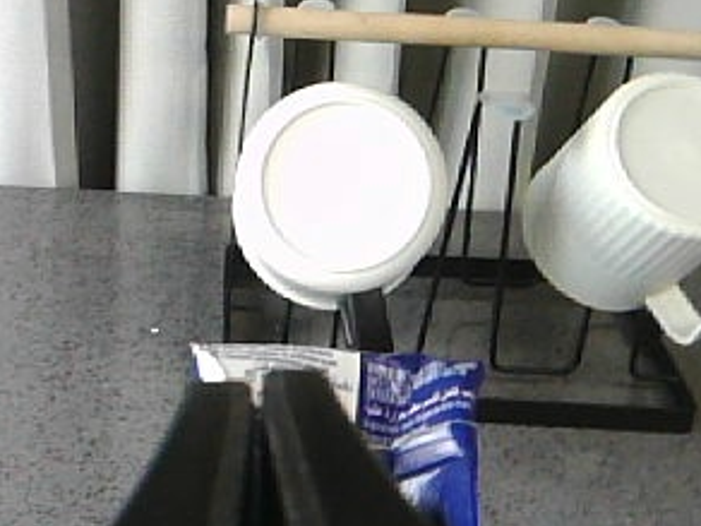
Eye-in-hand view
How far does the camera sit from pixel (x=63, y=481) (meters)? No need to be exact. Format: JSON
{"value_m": 0.51}
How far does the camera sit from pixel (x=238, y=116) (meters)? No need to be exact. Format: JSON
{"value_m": 0.71}
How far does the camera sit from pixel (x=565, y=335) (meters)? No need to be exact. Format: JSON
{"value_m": 0.63}
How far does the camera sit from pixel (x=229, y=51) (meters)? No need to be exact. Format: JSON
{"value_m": 0.68}
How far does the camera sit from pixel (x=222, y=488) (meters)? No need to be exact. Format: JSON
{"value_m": 0.09}
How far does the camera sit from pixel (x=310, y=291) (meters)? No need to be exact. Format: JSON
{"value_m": 0.50}
